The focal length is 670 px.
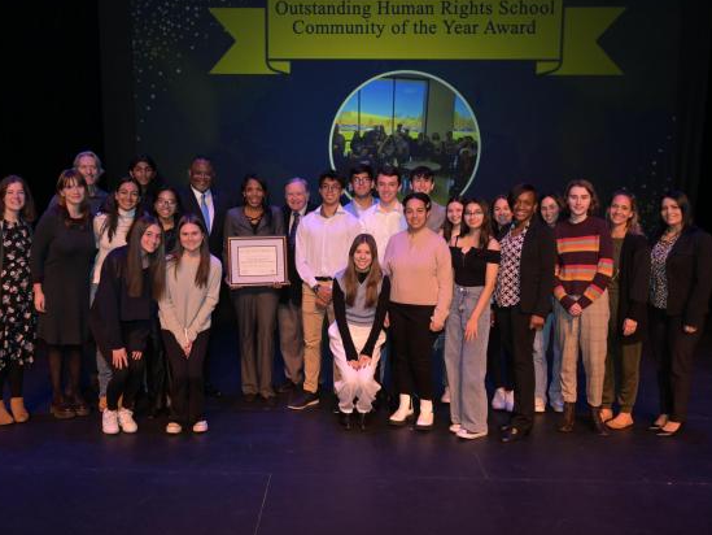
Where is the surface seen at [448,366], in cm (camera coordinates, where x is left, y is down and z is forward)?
(-59, 64, 433)

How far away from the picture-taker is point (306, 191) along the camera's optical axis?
16.7ft

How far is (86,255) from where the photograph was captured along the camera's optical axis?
4366mm

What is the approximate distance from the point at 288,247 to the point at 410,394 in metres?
1.39

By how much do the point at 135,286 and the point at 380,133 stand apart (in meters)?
4.10

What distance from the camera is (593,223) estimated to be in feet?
13.8

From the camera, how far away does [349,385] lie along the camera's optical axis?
438 centimetres

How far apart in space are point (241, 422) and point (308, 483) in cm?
106

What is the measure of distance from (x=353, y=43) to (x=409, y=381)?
13.8 ft

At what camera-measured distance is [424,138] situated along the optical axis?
24.5 ft

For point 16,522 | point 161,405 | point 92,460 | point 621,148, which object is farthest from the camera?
point 621,148

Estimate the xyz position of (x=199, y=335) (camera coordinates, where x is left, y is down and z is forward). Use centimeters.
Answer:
(101, 44, 427)

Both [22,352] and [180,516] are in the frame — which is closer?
[180,516]

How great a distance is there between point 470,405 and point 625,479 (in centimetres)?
97

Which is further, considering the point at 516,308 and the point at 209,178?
the point at 209,178

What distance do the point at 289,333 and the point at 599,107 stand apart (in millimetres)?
4467

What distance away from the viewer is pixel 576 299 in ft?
13.9

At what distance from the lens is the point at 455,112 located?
24.2ft

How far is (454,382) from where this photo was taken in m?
4.31

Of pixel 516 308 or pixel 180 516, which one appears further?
pixel 516 308

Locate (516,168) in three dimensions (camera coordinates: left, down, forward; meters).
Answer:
(-1.78, -1.10, 7.45)

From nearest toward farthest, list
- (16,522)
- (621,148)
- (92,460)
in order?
(16,522)
(92,460)
(621,148)

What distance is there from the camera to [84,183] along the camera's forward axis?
14.2 ft
